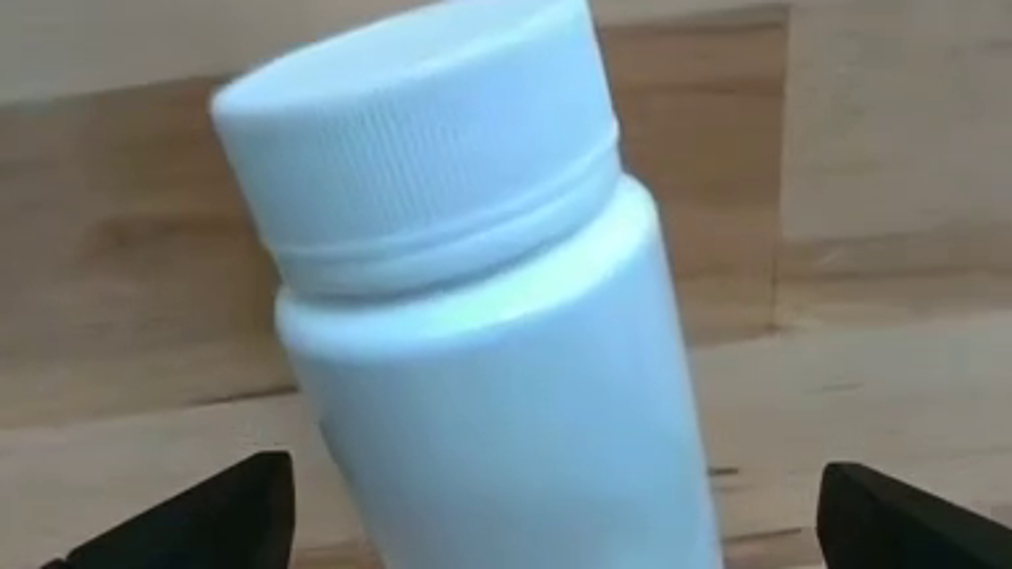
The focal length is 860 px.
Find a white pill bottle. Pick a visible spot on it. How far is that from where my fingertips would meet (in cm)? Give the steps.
Where the fingertips would meet: pixel (570, 505), depth ≈ 11.0 cm
White pill bottle: pixel (499, 401), depth ≈ 7.6 cm
Forward = object depth - fingertip depth = 7.6 - 11.0 = -3.4 cm
Right of the fingertips ≈ -0.9 cm
Down from the fingertips ≈ -1.5 cm
Distance = √(forward² + right² + down²) = √((-3.4)² + (-0.9)² + (-1.5)²) = 3.8 cm
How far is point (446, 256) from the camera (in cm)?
7.1
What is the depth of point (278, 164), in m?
0.07
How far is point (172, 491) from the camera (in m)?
0.13
